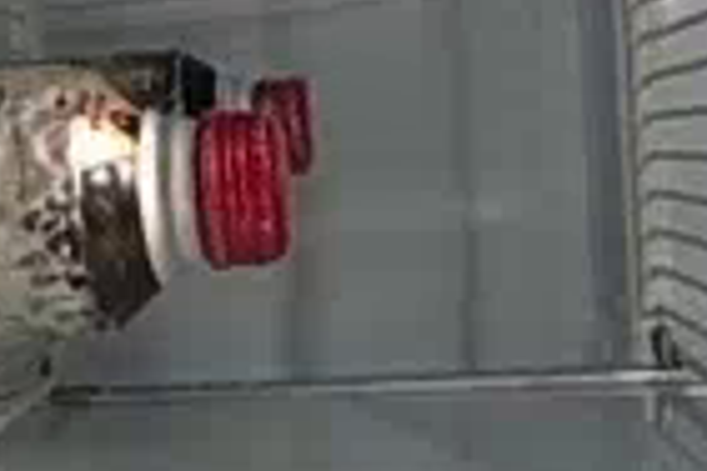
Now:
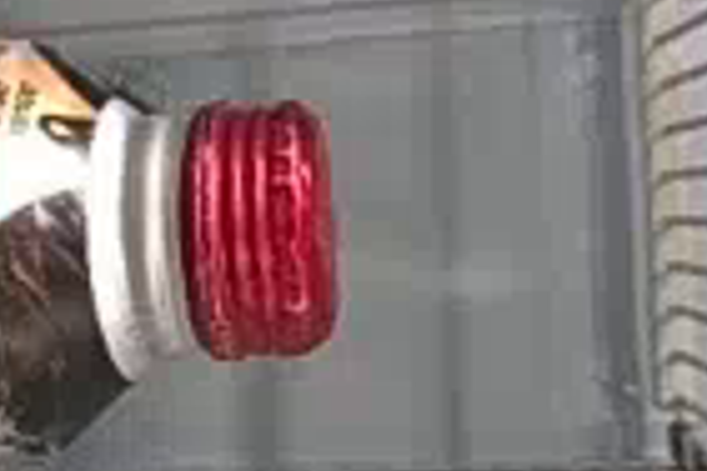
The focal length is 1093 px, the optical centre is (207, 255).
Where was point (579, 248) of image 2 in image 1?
[576, 180]
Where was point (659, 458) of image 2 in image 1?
[644, 360]
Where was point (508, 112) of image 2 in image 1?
[515, 63]
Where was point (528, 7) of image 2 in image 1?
out of view
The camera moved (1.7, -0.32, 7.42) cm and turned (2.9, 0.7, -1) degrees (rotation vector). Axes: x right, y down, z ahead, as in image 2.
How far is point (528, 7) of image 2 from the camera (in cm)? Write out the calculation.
Match in image 1: out of view, so can't triangulate
Estimated depth ≈ 43.2 cm
